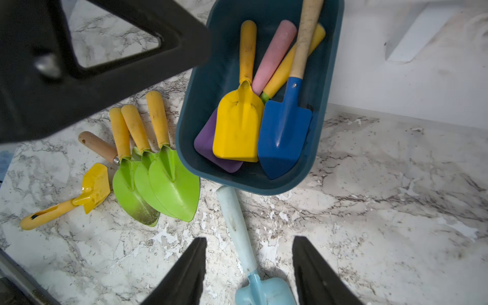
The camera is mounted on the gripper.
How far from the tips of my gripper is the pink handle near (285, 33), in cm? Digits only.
23.2

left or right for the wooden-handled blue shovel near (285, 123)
right

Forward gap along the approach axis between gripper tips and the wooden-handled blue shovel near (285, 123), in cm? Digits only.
14.7

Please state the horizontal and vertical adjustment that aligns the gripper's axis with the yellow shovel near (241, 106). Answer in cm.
0.6 to the left, 3.7 up

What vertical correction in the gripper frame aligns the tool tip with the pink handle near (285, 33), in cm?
11.6 up

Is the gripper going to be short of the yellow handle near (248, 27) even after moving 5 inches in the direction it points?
yes

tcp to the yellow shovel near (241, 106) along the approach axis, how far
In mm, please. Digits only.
161

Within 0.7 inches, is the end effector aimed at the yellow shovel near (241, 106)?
no

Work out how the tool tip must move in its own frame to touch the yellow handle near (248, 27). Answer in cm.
0.2 to the right, 12.8 up, 23.9 forward

